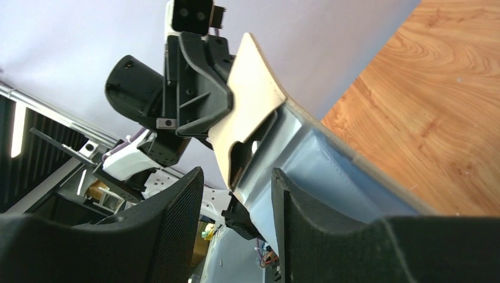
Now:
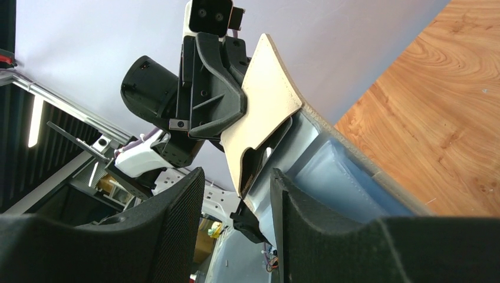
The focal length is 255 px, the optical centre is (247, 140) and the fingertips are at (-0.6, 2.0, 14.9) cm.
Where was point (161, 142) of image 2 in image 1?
[147, 142]
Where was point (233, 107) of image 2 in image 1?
[220, 104]
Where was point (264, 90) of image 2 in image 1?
[249, 86]
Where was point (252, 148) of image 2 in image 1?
[239, 142]
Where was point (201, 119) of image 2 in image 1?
[188, 117]
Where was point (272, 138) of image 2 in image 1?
[258, 131]
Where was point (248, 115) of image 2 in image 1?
[235, 111]
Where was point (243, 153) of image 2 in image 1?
[231, 147]
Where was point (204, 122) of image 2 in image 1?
[191, 120]
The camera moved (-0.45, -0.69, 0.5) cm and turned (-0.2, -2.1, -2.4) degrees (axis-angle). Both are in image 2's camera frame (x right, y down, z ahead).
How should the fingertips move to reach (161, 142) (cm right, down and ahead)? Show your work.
In image 1: (147, 142)
Lens distortion: small
With the camera's turn undone = (147, 142) rotated by (0.2, 2.1, 2.4) degrees = (158, 137)
Shift in y = 137 - 142 = -5 px, too small to triangulate
Estimated depth ≈ 37.6 cm
Right of the camera ≈ -12.8 cm
Down from the camera ≈ 0.4 cm
Offset = (right, down, depth) - fingertips = (-12.8, 0.4, 37.6) - (-0.6, 2.0, 14.9) = (-12.2, -1.6, 22.7) cm
Between the fingers? no
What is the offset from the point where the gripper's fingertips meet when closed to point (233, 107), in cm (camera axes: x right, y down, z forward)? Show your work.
In image 1: (220, 104)
Lens distortion: small
With the camera's turn undone = (220, 104) rotated by (0.2, 2.1, 2.4) degrees = (231, 102)
Shift in y = 102 - 107 = -5 px, too small to triangulate
Estimated depth ≈ 17.6 cm
Right of the camera = (x - centre x) * depth / focal length = (233 - 247) * 17.6 / 255 = -1.0 cm
Down from the camera = (y - centre y) * depth / focal length = (107 - 140) * 17.6 / 255 = -2.3 cm
Offset = (right, down, depth) - fingertips = (-1.0, -2.3, 17.6) - (-0.6, 2.0, 14.9) = (-0.4, -4.3, 2.7) cm
Between the fingers? no
